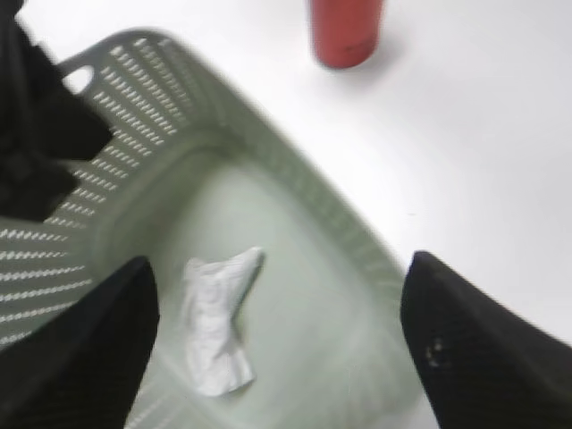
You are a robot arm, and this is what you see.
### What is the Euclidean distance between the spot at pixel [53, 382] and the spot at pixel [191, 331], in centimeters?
25 centimeters

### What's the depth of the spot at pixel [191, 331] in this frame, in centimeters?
31 centimeters

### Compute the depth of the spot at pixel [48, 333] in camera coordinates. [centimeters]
8 centimeters

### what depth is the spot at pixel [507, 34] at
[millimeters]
326 millimeters

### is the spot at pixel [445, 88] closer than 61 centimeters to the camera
yes

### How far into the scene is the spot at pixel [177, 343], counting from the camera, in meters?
0.31 meters

